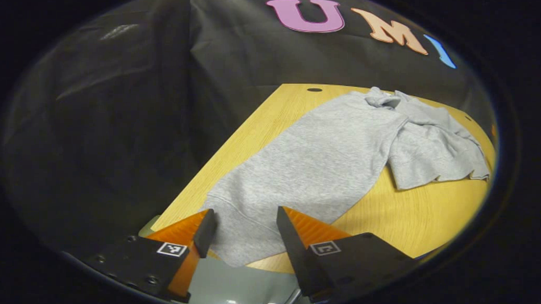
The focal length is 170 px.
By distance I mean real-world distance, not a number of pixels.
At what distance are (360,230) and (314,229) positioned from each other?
0.246 ft

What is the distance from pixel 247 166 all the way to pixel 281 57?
69.4 centimetres

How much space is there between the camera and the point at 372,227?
0.433 feet

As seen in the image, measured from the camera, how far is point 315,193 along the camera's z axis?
0.173 meters

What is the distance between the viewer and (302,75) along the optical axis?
0.718 meters

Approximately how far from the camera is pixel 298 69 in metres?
0.699

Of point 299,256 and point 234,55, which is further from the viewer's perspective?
point 234,55

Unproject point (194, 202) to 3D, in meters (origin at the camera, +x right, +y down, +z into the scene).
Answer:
(-0.090, 0.070, 0.177)

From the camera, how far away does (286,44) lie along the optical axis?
0.618 metres

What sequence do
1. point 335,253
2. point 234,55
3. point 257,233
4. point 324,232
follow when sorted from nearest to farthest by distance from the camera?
point 335,253
point 324,232
point 257,233
point 234,55

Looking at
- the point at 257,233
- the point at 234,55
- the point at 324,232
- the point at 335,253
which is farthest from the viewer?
the point at 234,55

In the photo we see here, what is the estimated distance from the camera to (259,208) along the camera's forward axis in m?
0.159

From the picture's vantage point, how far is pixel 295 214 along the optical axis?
12.4 cm

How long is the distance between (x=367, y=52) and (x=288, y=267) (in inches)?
34.88

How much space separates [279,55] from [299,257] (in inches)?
32.17

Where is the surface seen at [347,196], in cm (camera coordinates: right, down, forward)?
(8.7, 5.5, 16.6)

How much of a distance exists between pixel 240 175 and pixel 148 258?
0.155 meters

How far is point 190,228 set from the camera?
0.307 ft

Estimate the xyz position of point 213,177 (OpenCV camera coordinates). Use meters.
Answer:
(-0.078, 0.040, 0.216)

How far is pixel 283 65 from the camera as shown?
688 millimetres

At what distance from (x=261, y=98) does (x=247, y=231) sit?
773mm

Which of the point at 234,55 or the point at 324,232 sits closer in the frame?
the point at 324,232

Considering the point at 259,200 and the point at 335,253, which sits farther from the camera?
the point at 259,200
